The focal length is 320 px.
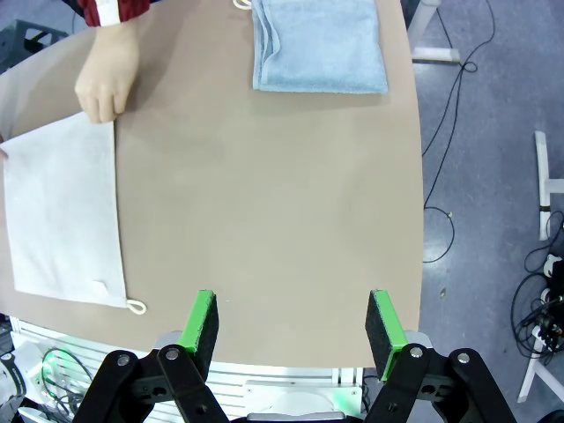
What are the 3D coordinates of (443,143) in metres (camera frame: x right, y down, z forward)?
(0.669, -0.312, 1.195)

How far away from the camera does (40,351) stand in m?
0.69

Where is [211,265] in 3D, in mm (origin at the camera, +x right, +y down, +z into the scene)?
(-102, 68, 447)

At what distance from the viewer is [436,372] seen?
0.281 feet

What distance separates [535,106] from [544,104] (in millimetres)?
65

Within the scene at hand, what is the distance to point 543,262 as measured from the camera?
1.15m

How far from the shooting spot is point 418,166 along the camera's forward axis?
394 mm

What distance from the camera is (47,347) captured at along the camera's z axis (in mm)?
697

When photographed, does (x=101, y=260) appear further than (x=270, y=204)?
Yes

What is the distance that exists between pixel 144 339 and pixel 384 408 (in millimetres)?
507

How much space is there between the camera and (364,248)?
0.41 meters

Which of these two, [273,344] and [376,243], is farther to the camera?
[273,344]

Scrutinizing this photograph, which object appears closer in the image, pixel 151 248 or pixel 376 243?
pixel 376 243

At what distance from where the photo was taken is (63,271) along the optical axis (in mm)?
495

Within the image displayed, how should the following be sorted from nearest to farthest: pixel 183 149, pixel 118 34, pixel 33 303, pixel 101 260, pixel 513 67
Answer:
1. pixel 118 34
2. pixel 183 149
3. pixel 101 260
4. pixel 33 303
5. pixel 513 67

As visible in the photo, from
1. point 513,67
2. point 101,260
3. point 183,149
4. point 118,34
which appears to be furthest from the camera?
point 513,67

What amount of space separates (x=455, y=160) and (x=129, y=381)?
1.38 m

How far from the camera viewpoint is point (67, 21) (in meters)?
1.44

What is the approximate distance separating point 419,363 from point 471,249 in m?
1.37

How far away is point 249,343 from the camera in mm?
448

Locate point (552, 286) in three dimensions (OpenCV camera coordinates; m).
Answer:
(1.214, 0.310, 1.043)

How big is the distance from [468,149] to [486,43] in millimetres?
545

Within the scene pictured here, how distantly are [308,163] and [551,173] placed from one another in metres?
1.41
